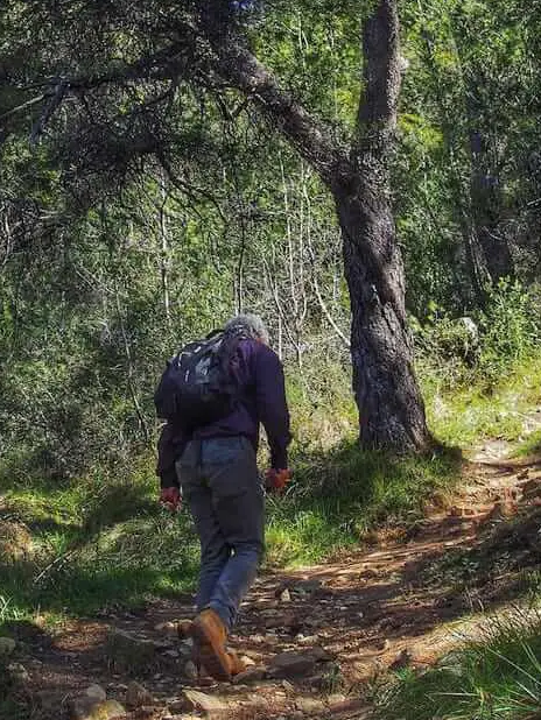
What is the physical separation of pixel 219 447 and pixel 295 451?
4.30 meters

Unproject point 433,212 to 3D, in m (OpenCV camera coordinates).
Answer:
(2.42, -2.20, 15.31)

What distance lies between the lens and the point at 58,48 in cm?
748

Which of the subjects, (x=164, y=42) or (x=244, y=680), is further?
(x=164, y=42)

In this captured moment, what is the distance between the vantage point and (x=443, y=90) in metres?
15.0

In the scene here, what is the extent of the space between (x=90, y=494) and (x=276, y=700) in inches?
199

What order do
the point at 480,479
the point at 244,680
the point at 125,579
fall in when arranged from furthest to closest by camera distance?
the point at 480,479 → the point at 125,579 → the point at 244,680

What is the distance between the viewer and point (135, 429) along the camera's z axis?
1016 centimetres

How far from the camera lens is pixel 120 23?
7.52 meters

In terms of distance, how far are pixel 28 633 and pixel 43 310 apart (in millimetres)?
4012

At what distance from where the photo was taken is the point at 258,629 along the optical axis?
5.93m

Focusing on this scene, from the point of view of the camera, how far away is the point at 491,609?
497cm

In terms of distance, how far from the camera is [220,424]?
516cm

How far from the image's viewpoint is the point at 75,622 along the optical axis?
612 centimetres

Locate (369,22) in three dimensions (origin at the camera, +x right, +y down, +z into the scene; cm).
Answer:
(83, -283, 848)

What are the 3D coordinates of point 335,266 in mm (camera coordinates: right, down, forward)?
(733, -1068, 11659)

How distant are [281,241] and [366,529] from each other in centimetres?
409

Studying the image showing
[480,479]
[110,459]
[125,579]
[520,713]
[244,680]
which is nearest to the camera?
[520,713]

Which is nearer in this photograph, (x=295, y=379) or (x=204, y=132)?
(x=204, y=132)

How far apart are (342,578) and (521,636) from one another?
3.69 meters

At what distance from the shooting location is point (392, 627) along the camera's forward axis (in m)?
5.52

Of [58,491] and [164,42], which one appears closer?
[164,42]

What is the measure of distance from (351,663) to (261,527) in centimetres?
82
